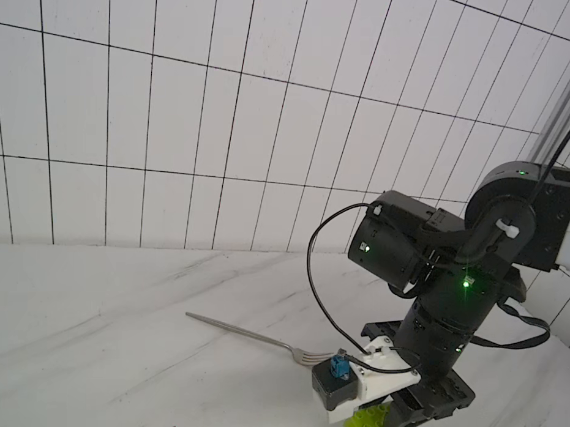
The depth of pixel (45, 155) is 60 cm.
Measured from the camera, pixel (425, 66) is 77 cm away.
Pixel (321, 196) lies at roughly 81 cm from the camera.
Along the camera's viewing axis, pixel (409, 234) is 36 cm out.
